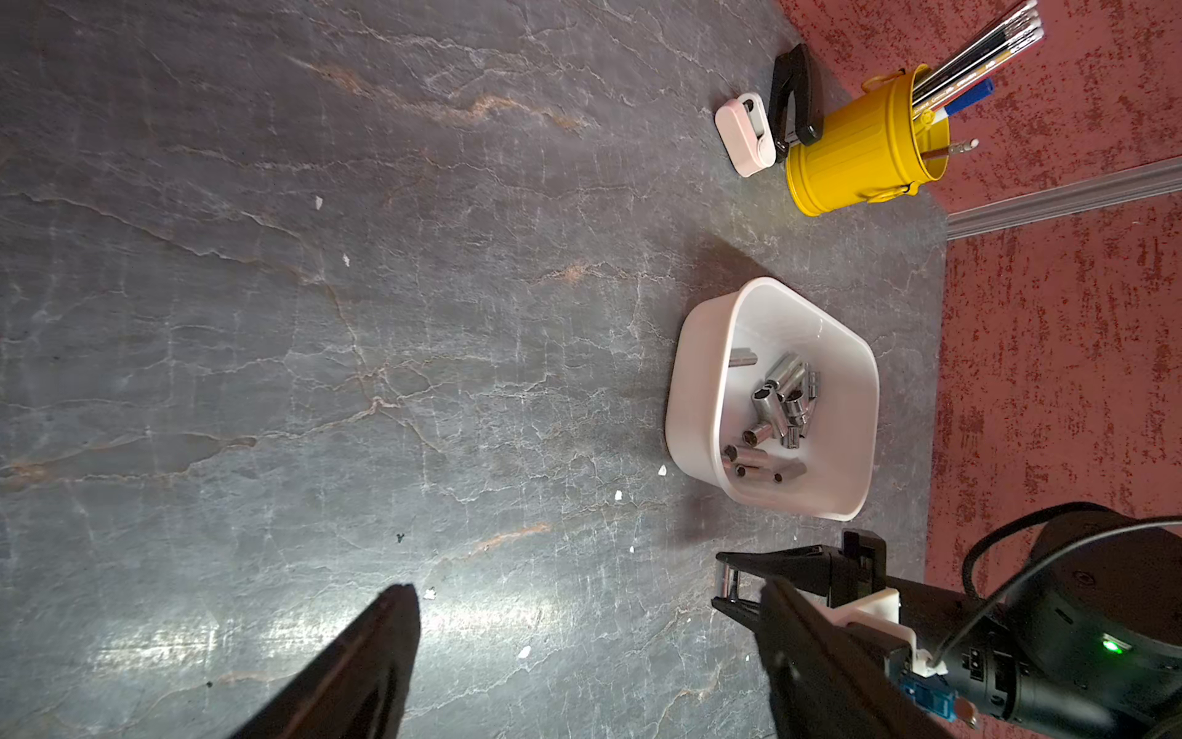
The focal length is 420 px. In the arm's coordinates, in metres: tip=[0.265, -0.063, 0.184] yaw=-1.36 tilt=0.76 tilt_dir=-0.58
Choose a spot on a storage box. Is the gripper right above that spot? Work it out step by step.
Storage box: pixel (678, 410)
Where the gripper would land: (417, 471)
Gap right in the image: about 0.188 m
Gap up in the image: about 0.027 m
Image right, in the arm's axes = (cos(yaw), sin(yaw)) = (cos(-1.36), sin(-1.36)) = (0.209, -0.978)
Image up, in the arm's axes = (-sin(yaw), cos(yaw)) = (0.978, 0.209)
Move = gap right * image right + gap up * image up = 0.188 * (0.209, -0.978) + 0.027 * (0.978, 0.209) = (0.066, -0.178) m
New position = tip + move = (0.265, -0.063) + (0.066, -0.178) = (0.331, -0.241) m
Distance to move = sqrt(0.066^2 + (-0.178)^2) = 0.190 m
Lined up (within 0.02 m)? 0.190 >= 0.02, so no
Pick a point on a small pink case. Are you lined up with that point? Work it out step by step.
Small pink case: pixel (742, 134)
Where the gripper would land: (417, 471)
Gap right in the image: about 0.268 m
Gap up in the image: about 0.258 m
Image right, in the arm's axes = (cos(yaw), sin(yaw)) = (cos(-1.36), sin(-1.36)) = (0.209, -0.978)
Image up, in the arm's axes = (-sin(yaw), cos(yaw)) = (0.978, 0.209)
Move = gap right * image right + gap up * image up = 0.268 * (0.209, -0.978) + 0.258 * (0.978, 0.209) = (0.308, -0.208) m
New position = tip + move = (0.265, -0.063) + (0.308, -0.208) = (0.573, -0.271) m
Distance to move = sqrt(0.308^2 + (-0.208)^2) = 0.372 m
Lined up (within 0.02 m)? 0.372 >= 0.02, so no
